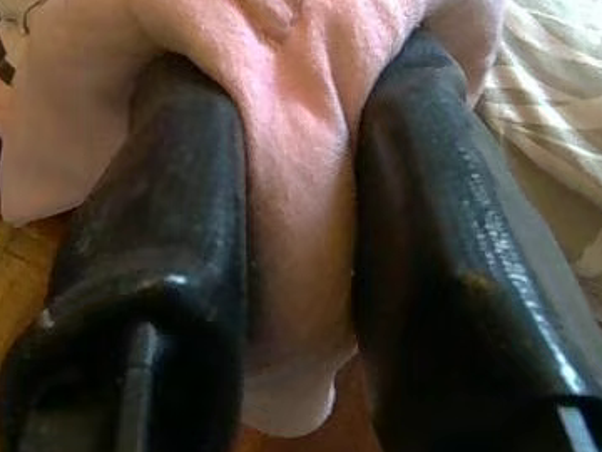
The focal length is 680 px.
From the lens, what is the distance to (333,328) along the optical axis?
0.228 ft

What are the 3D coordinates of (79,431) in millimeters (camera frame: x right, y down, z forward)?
(-23, 21, 70)

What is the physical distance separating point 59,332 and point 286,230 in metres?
0.027

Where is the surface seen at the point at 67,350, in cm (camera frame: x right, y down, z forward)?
(-2.5, 1.3, 7.2)

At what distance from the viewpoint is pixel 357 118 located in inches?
2.69

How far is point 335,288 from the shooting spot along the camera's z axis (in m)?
0.067

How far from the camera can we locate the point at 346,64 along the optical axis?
6.8cm

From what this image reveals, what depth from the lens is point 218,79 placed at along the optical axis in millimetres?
65

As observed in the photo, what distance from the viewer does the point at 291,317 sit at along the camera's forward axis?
2.68 inches

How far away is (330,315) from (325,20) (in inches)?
1.19

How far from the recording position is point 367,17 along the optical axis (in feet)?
0.226

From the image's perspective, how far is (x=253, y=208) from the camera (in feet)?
0.210

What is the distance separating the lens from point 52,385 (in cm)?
7.2

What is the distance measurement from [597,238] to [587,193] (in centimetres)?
4.0

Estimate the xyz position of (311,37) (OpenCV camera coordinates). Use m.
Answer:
(0.001, -0.019, 0.067)

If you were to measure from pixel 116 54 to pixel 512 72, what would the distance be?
39.3cm
